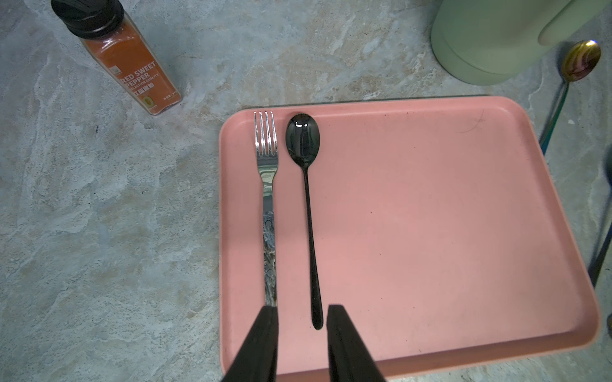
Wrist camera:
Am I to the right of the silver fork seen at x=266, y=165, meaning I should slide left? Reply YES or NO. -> YES
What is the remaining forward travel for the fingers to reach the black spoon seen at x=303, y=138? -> 17 cm.
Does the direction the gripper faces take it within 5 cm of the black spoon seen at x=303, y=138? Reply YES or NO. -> YES
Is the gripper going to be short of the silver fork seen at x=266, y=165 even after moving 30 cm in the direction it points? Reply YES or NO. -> NO
